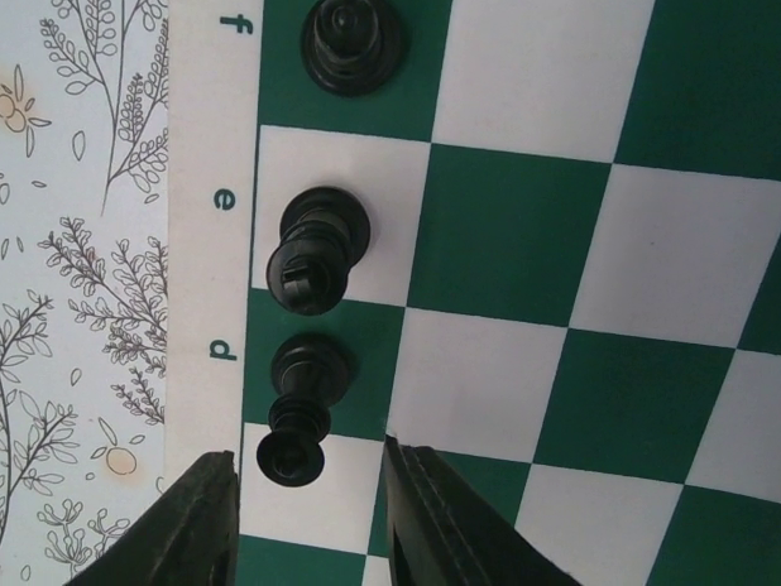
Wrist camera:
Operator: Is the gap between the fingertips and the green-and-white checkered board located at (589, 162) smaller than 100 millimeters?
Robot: yes
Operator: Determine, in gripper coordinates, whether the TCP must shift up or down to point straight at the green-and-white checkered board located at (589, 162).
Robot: up
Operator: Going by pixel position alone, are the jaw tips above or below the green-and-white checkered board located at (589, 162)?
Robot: below
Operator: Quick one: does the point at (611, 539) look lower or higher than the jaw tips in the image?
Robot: lower
